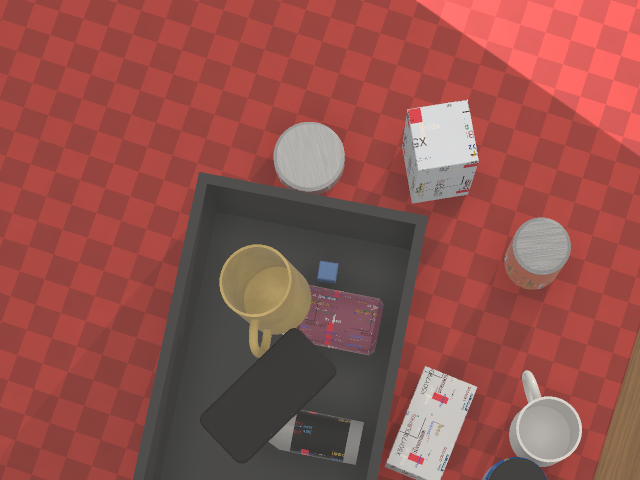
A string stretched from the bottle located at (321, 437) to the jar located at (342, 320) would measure fourteen centimetres.
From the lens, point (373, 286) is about two hundred twenty-eight centimetres away.
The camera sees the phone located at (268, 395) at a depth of two hundred fourteen centimetres.
